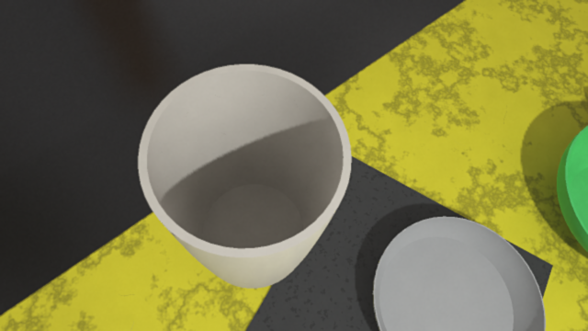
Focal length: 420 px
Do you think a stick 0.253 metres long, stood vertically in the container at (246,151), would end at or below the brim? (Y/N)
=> N
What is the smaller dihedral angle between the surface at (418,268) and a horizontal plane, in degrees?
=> around 0°
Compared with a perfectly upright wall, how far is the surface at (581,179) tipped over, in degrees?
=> around 90°
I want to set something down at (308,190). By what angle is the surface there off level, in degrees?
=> around 87°
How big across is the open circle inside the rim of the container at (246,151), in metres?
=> around 0.107 metres
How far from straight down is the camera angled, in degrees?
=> around 23°
